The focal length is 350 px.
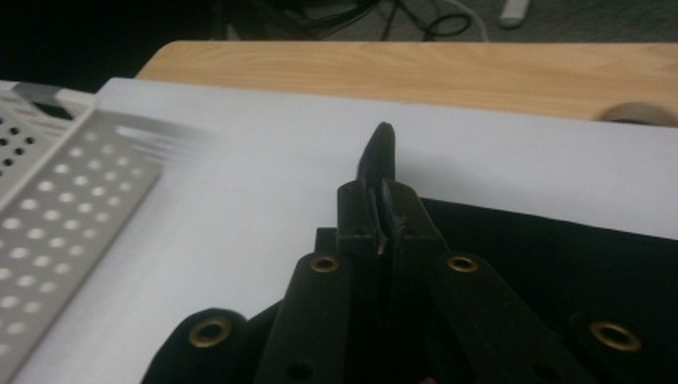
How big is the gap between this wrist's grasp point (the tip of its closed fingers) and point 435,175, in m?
0.132

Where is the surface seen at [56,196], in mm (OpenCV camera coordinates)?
(-198, 3, 242)

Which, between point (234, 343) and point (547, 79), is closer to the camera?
point (234, 343)

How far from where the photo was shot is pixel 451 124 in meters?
0.249

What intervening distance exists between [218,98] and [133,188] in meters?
0.121

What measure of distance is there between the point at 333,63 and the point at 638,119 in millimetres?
256

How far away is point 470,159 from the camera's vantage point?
230 mm

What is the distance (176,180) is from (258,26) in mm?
1227

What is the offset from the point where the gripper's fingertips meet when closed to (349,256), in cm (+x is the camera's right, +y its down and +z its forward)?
(-0.6, 0.9, -3.2)

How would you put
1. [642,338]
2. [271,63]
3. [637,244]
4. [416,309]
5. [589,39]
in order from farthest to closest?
[589,39]
[271,63]
[637,244]
[416,309]
[642,338]

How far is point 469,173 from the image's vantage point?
0.736 ft

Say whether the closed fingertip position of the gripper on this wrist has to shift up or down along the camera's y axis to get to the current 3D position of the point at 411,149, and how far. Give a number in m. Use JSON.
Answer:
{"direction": "up", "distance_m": 0.036}

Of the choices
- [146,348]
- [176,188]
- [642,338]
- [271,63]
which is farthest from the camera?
[271,63]

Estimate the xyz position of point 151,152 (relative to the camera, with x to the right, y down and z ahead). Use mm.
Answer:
(-183, -38, 338)

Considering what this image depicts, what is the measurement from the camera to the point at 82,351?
24.2cm

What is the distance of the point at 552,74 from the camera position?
0.883 feet

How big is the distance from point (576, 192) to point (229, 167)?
0.818 ft

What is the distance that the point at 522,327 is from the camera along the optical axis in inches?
2.17

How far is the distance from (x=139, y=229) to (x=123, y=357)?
101 mm

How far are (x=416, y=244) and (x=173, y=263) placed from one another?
23.3 centimetres

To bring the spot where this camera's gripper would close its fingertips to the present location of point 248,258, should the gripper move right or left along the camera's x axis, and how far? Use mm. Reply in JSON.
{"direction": "left", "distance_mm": 71}

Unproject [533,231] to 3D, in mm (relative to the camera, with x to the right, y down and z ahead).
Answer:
(109, 22, 193)

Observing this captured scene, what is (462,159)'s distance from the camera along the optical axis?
0.758 ft

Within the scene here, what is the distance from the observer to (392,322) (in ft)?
0.268

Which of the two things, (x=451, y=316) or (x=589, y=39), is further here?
(x=589, y=39)

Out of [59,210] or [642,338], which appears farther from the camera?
[59,210]

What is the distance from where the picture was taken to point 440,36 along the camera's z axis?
48.75 inches
